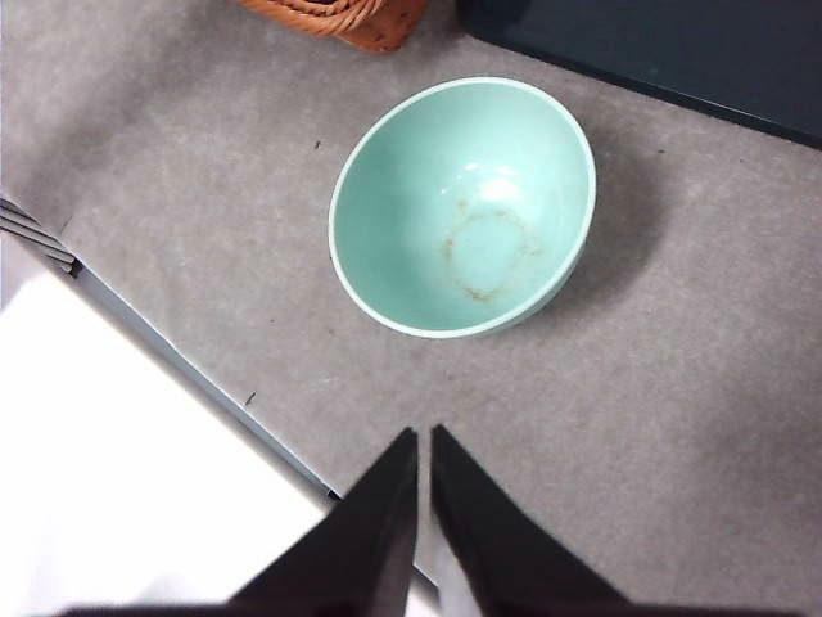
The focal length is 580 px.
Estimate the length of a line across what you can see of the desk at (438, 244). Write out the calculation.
Real size ≈ 24.3 cm
Edge pixels: (356, 477), (506, 52)
Size in the image = √((506 - 356)² + (477 - 52)²) = 451 px
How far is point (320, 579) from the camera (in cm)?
7.0
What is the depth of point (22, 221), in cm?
44.3
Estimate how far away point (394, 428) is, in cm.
28.9
